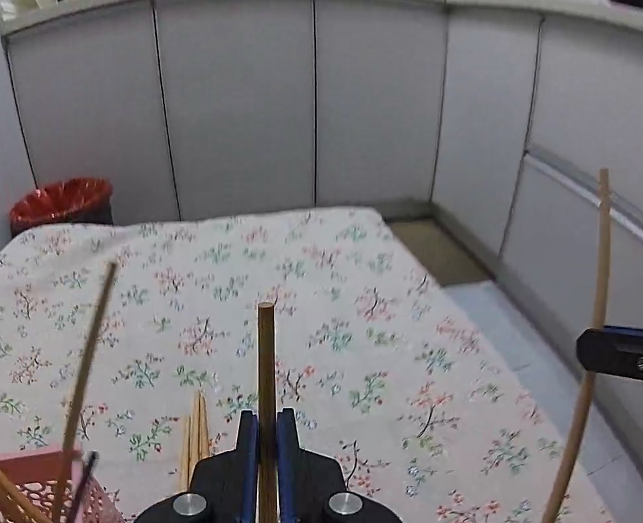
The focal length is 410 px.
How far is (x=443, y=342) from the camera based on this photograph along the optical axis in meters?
0.422

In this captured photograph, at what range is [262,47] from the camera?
94.6 centimetres

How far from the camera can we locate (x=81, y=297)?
17.88 inches

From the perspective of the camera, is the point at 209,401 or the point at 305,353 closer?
the point at 209,401

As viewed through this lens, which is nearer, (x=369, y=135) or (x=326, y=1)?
(x=326, y=1)

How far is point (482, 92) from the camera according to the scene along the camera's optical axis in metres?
0.972

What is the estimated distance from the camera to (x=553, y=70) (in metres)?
0.717

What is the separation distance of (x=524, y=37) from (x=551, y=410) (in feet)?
2.670

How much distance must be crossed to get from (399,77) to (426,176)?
0.338m

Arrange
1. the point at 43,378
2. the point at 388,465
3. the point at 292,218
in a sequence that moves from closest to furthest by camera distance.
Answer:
the point at 388,465 → the point at 43,378 → the point at 292,218

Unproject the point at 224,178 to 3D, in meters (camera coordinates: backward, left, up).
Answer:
(-1.103, 0.263, 0.234)

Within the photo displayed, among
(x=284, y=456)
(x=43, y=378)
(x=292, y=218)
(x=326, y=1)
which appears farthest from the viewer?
(x=326, y=1)

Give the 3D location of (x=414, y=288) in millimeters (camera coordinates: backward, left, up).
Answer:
(-502, -115, -32)

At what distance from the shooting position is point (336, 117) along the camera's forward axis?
1.104m

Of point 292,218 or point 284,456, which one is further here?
point 292,218

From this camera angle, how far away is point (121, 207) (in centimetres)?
104.6

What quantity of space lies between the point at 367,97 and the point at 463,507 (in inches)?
41.57

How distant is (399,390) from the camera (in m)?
0.367

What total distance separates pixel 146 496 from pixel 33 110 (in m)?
1.017

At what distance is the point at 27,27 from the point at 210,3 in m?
0.465

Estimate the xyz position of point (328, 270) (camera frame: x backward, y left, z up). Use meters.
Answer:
(-0.526, -0.009, -0.011)

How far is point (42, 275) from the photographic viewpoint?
1.530 ft

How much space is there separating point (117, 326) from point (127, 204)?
74.1cm
